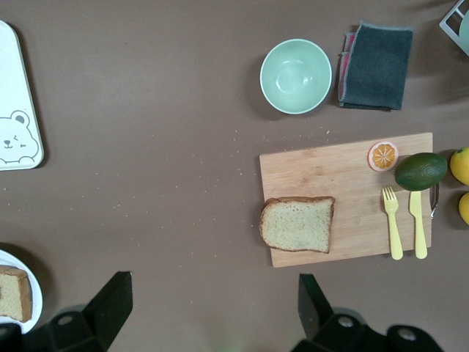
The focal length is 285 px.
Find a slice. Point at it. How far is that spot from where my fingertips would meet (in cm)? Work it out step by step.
Where the fingertips would meet: pixel (217, 280), depth: about 16.4 cm
Slice: pixel (298, 223), depth: about 55.3 cm
Ahead = object depth - fingertip depth = 55.3 - 16.4 = 38.9 cm
Right of the fingertips: about 13.1 cm
Down from the fingertips: about 3.2 cm
Distance = sqrt(ahead^2 + right^2 + down^2) = sqrt(38.9^2 + 13.1^2 + 3.2^2) = 41.2 cm
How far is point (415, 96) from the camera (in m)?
0.527
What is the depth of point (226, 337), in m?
0.649
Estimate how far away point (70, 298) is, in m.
0.633
